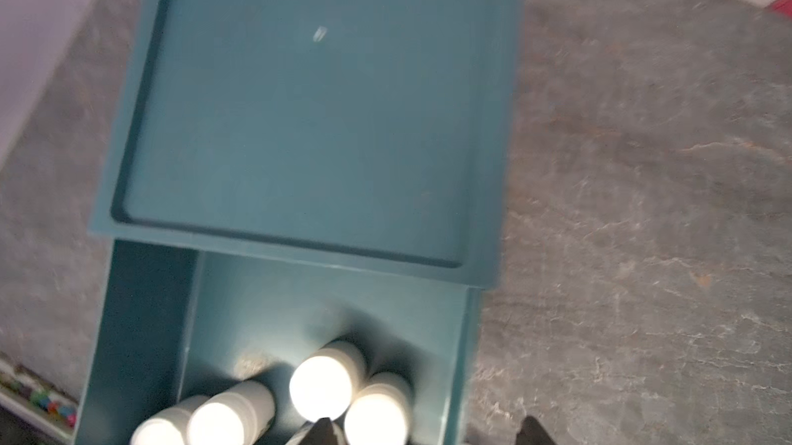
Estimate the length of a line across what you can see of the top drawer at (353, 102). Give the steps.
Real size ≈ 17.6 cm
Edge pixels: (128, 72), (508, 123)
Size in pixels = √((508 - 128)² + (123 - 72)²) = 383 px
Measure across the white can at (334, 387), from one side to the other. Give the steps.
Real size ≈ 3.2 cm
Edge pixels: (306, 359), (350, 403)
Size in pixels = √((350 - 306)² + (403 - 359)²) = 62 px
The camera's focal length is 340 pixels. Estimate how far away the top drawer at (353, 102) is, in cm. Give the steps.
Depth = focal length · real size / size in pixels = 340 · 17.6 / 383 = 15.6 cm
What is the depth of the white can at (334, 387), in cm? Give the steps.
Depth = focal length · real size / size in pixels = 340 · 3.2 / 62 = 17.5 cm
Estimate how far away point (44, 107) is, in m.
0.412
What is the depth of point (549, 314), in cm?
35.2
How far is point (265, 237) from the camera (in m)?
0.146
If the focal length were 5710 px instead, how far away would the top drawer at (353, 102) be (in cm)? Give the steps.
Depth = focal length · real size / size in pixels = 5710 · 17.6 / 383 = 262.4 cm
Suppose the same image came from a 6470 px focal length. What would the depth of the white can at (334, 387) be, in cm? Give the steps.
Depth = focal length · real size / size in pixels = 6470 · 3.2 / 62 = 333.9 cm
